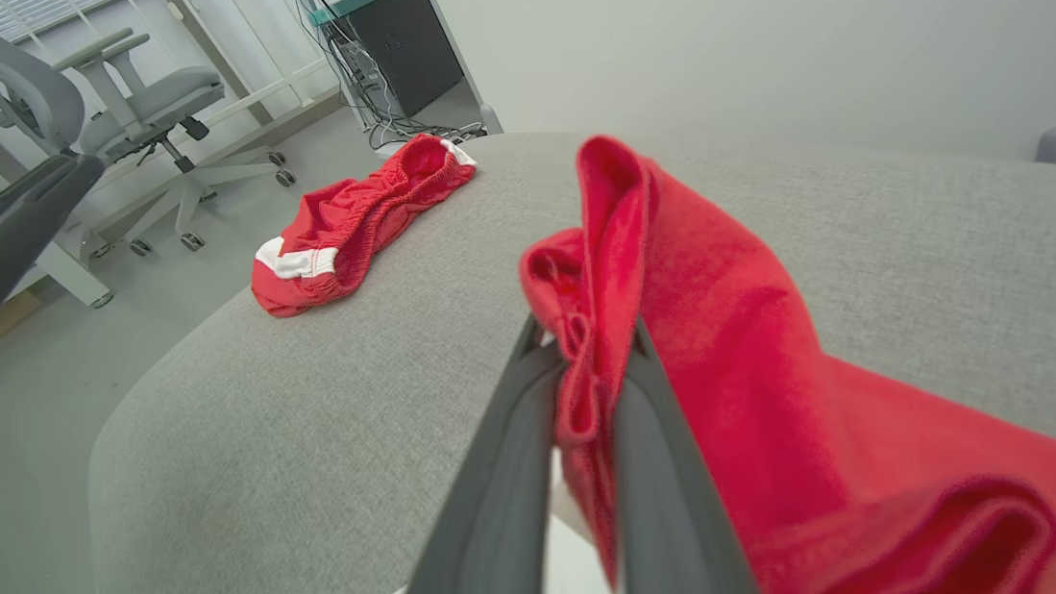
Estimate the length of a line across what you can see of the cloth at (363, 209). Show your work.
Physical span ≈ 20.8 cm
Edge pixels: (263, 307), (437, 138)
Apparent span = √((437 − 263)² + (307 − 138)²) = 243 px
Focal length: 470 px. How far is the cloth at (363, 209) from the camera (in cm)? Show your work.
Depth = focal length × physical span ÷ apparent span = 470 × 20.8 ÷ 243 = 40.2 cm
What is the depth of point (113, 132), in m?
1.541
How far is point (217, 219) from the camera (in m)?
1.901
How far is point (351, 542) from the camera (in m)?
0.196
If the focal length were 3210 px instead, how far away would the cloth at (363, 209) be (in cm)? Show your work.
Depth = focal length × physical span ÷ apparent span = 3210 × 20.8 ÷ 243 = 274.8 cm
